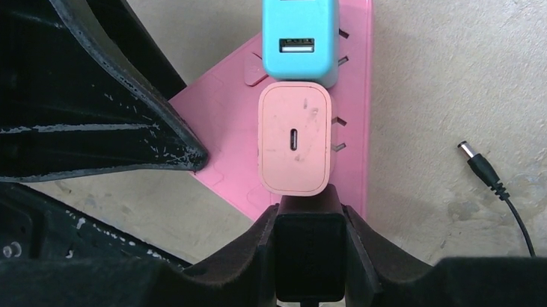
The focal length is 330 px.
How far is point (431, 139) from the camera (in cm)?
17.8
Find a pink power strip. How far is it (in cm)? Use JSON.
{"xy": [215, 103], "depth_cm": 16.5}
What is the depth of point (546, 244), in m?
0.167
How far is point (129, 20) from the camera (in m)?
0.154
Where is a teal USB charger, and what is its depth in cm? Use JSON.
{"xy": [299, 28], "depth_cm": 11.1}
